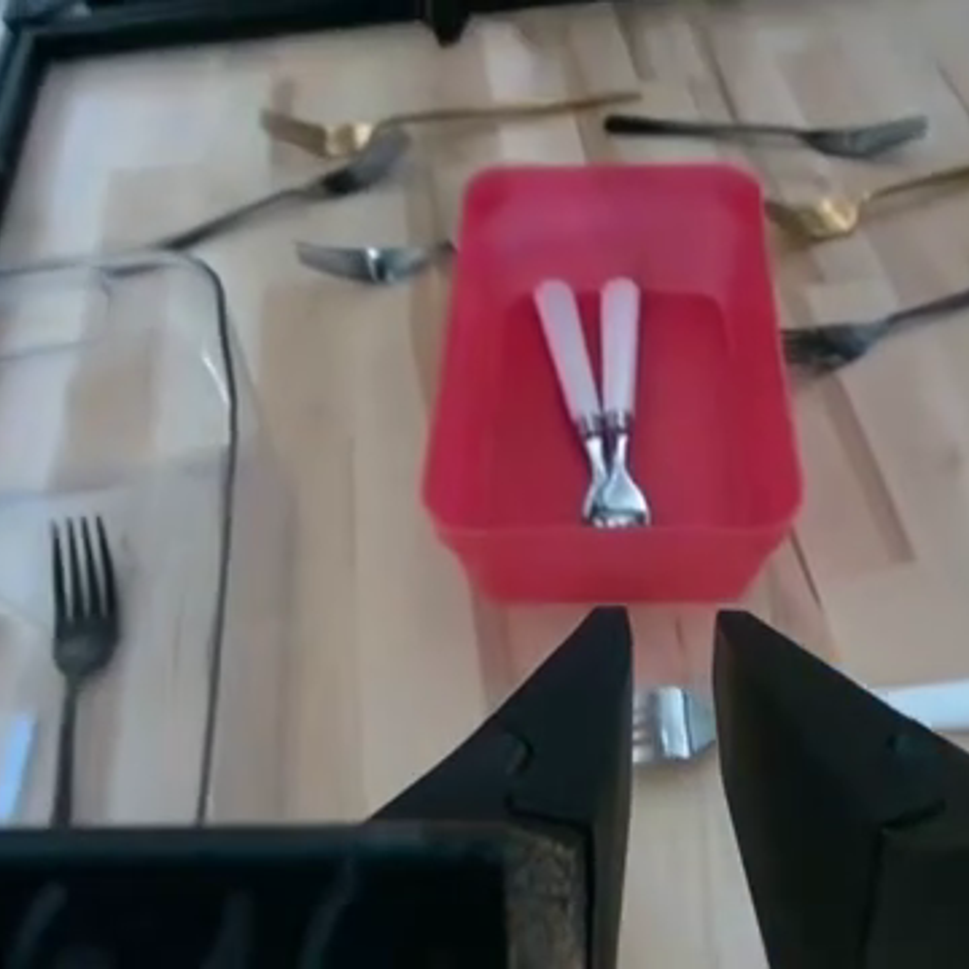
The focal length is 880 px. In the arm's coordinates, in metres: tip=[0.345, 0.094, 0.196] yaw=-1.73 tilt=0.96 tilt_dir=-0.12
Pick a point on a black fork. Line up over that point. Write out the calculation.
Black fork: pixel (87, 601)
Going straight down, the gripper lands at: (663, 916)
Offset right in the image ≈ -0.217 m
Offset up in the image ≈ 0.110 m
Image right, in the arm's axes = (cos(yaw), sin(yaw)) = (cos(-1.73), sin(-1.73)) = (-0.159, -0.987)
Image up, in the arm's axes = (-sin(yaw), cos(yaw)) = (0.987, -0.159)
Move = offset right * image right + offset up * image up = -0.217 * (-0.159, -0.987) + 0.110 * (0.987, -0.159) = (0.143, 0.197) m
Target = tip + move = (0.345, 0.094) + (0.143, 0.197) = (0.488, 0.291) m
Distance to move = sqrt(0.143^2 + 0.197^2) = 0.243 m
Lined up before moving (within 0.02 m)? 0.243 >= 0.02, so no
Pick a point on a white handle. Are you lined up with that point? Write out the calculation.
White handle: pixel (620, 297)
Going straight down, the gripper lands at: (663, 916)
Offset right in the image ≈ -0.008 m
Offset up in the image ≈ 0.264 m
Image right, in the arm's axes = (cos(yaw), sin(yaw)) = (cos(-1.73), sin(-1.73)) = (-0.159, -0.987)
Image up, in the arm's axes = (-sin(yaw), cos(yaw)) = (0.987, -0.159)
Move = offset right * image right + offset up * image up = -0.008 * (-0.159, -0.987) + 0.264 * (0.987, -0.159) = (0.262, -0.034) m
Target = tip + move = (0.345, 0.094) + (0.262, -0.034) = (0.607, 0.060) m
Distance to move = sqrt(0.262^2 + (-0.034)^2) = 0.264 m
Lined up (within 0.02 m)? 0.264 >= 0.02, so no
